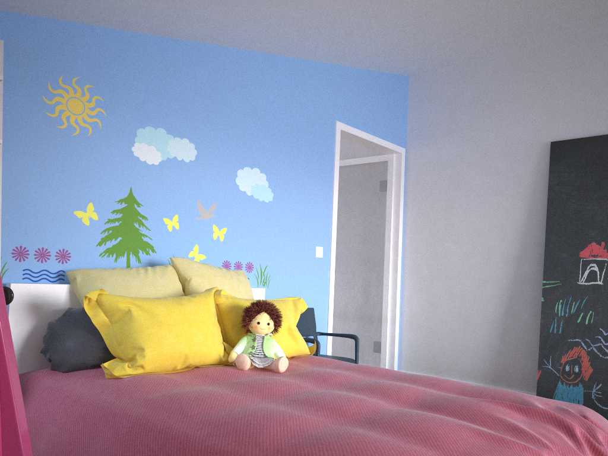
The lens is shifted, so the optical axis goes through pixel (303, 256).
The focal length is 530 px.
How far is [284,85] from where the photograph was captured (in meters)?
3.69

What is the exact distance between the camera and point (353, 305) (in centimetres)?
505

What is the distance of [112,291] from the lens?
2.44 m

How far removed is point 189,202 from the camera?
10.2 ft

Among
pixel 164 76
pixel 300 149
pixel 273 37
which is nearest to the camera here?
pixel 164 76

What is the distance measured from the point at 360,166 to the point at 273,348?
3.03 m

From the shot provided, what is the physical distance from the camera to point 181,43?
10.0 ft

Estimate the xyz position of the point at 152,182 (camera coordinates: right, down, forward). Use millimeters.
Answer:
(-837, -412, 2913)

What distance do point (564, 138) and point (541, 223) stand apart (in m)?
0.67

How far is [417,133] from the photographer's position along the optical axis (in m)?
4.86

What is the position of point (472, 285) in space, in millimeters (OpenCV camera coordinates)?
(1418, 238, 4413)

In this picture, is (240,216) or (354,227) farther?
(354,227)

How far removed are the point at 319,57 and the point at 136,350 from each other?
8.64 feet

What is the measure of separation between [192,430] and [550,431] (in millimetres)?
1130

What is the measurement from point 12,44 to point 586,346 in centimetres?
386

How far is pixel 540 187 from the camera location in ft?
13.5

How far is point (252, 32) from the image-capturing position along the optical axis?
121 inches

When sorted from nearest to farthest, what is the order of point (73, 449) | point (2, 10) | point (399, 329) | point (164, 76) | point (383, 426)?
point (383, 426)
point (73, 449)
point (2, 10)
point (164, 76)
point (399, 329)

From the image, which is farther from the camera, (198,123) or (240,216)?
(240,216)

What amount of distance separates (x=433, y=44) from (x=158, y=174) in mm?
2252

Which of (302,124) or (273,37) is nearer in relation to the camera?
(273,37)

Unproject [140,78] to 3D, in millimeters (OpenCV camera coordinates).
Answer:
(-888, -967, 2853)

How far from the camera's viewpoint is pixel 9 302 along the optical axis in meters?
0.78
